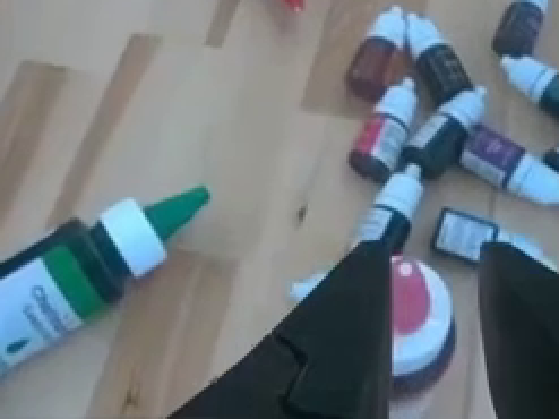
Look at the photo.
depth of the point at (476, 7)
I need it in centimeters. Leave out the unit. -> 35
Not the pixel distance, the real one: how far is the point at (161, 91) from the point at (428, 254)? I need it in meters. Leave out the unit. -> 0.14
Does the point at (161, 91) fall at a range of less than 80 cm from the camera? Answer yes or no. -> Yes
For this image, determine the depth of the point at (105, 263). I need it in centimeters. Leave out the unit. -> 27
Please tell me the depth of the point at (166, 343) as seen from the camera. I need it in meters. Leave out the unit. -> 0.28
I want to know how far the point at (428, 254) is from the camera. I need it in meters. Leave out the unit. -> 0.29
